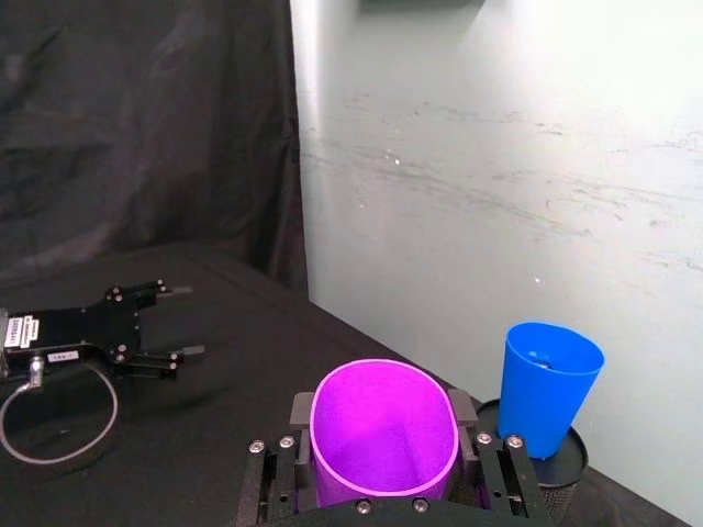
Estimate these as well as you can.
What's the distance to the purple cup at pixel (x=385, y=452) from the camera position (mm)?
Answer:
About 172 mm
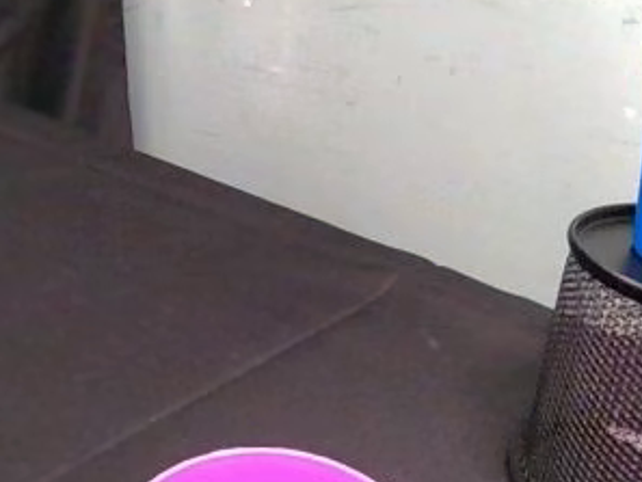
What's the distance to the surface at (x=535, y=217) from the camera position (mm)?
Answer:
About 784 mm
